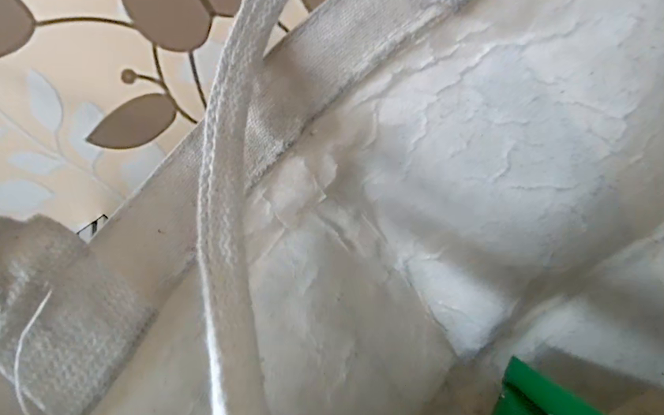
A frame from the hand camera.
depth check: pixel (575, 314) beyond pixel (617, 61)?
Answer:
Yes
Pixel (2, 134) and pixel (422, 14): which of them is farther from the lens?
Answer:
pixel (2, 134)
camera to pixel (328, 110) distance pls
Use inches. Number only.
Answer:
6.7
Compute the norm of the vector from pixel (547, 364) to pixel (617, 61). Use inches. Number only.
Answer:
4.9
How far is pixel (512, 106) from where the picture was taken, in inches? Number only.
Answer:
7.1
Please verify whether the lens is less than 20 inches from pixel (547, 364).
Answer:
Yes
